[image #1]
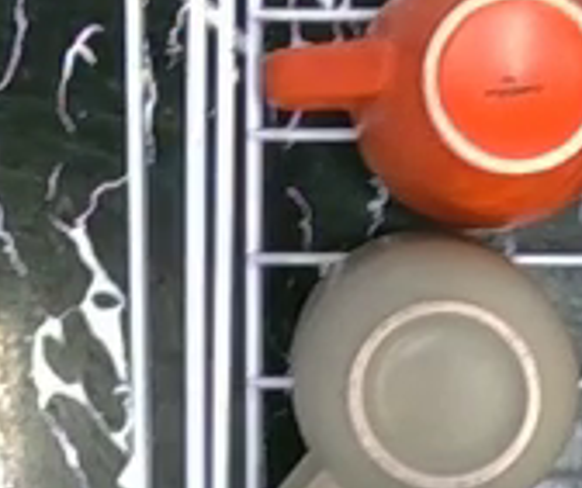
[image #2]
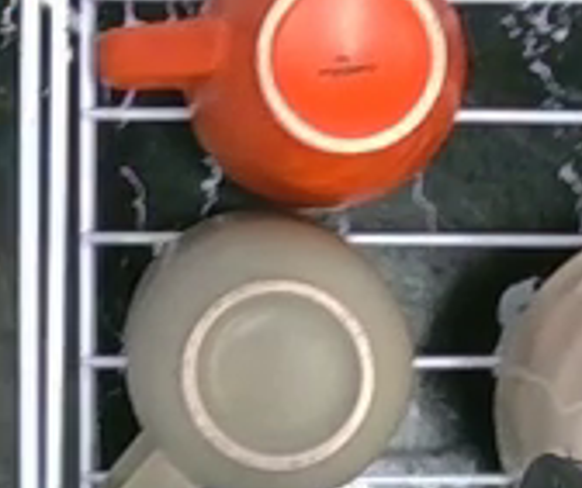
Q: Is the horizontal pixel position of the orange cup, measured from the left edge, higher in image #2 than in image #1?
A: No
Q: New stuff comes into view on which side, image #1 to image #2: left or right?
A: Right
